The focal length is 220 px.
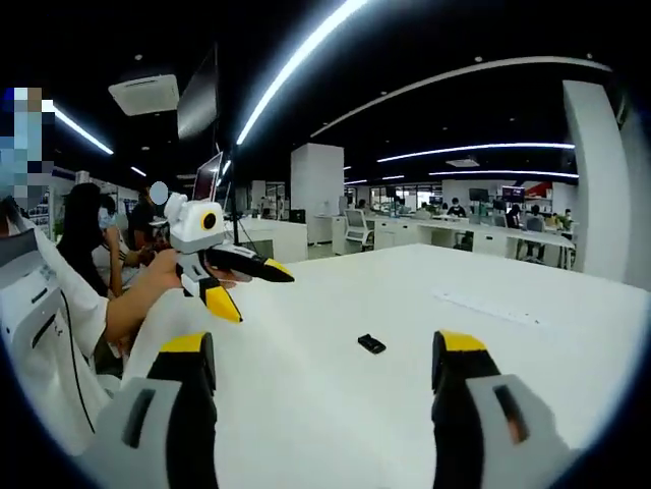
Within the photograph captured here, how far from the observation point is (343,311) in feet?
1.27

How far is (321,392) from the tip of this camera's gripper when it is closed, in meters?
0.12

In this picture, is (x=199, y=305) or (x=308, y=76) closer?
(x=199, y=305)

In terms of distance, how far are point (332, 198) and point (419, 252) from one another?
4.47m

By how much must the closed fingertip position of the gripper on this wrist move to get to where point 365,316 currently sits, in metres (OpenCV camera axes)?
(0.063, 0.076, 0.237)

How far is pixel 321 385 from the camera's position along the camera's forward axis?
7.99 inches

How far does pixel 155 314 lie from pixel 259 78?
3.29m

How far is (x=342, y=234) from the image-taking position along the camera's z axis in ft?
13.39

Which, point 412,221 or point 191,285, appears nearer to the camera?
point 191,285

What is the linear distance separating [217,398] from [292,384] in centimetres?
9.0

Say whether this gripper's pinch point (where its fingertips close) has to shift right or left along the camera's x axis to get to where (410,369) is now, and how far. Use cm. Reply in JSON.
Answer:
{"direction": "right", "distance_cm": 9.6}

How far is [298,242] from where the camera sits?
224.2 cm

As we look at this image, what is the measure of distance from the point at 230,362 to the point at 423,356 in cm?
25.9

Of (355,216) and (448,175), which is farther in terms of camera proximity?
(448,175)

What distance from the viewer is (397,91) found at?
2513 millimetres

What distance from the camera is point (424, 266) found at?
66.5cm

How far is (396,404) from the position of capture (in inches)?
6.46

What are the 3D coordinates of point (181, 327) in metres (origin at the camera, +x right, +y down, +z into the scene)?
(-0.251, 0.148, 0.293)

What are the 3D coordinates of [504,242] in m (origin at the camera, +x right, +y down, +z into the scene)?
(1.926, -0.006, 1.688)

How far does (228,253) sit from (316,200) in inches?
192.53

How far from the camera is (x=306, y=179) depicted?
500.0 cm

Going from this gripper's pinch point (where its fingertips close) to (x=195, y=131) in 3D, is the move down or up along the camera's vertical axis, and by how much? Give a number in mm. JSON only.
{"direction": "up", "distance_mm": 556}

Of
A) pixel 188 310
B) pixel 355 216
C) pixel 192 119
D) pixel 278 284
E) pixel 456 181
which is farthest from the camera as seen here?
pixel 456 181

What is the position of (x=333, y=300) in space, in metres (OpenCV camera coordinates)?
(0.018, 0.119, 0.441)

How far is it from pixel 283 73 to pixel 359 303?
2.78 meters

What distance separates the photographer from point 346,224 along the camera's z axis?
3.74 meters

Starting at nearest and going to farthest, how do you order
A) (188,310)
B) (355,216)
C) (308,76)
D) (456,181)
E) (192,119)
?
(188,310) < (192,119) < (308,76) < (355,216) < (456,181)
